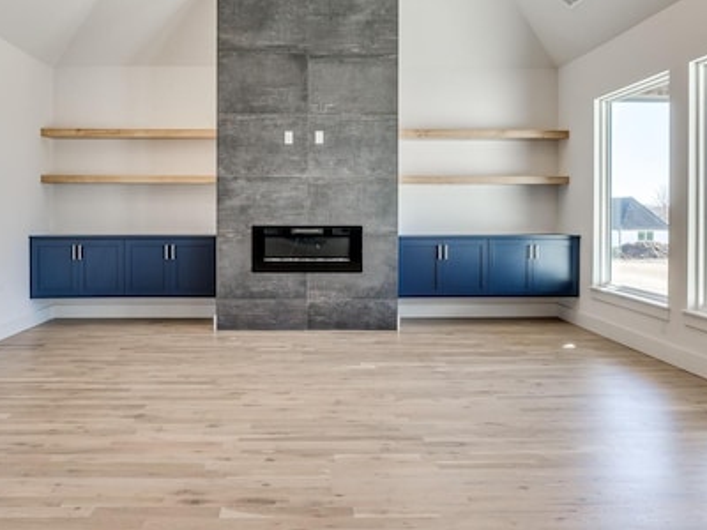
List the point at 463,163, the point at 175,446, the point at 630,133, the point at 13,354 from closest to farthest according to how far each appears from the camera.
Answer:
the point at 175,446 → the point at 13,354 → the point at 630,133 → the point at 463,163

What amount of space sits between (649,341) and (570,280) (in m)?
1.38

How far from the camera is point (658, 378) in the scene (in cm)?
411

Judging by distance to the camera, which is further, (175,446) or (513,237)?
(513,237)

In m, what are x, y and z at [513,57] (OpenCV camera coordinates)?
(1.84, -2.42, 6.21)

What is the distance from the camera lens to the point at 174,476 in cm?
247

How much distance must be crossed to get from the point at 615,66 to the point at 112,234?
5568mm

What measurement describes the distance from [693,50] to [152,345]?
16.5ft

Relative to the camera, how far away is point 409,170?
637cm

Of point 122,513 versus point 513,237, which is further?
point 513,237

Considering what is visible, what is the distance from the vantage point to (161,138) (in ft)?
19.7

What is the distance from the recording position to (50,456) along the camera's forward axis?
103 inches

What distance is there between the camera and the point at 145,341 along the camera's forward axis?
5.02 m

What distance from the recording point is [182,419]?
3.13 metres

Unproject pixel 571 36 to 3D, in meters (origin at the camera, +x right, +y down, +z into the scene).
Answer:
(2.25, -2.38, 5.57)

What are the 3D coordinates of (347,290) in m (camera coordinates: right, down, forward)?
(-0.08, 0.24, 5.56)

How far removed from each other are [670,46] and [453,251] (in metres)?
2.68

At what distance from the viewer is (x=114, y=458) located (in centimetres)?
263

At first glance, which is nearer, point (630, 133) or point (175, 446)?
point (175, 446)

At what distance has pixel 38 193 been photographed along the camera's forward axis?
5675mm

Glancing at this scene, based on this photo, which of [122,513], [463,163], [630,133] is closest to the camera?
[122,513]

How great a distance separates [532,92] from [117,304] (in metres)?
5.45

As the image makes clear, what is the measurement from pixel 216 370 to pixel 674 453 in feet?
9.61
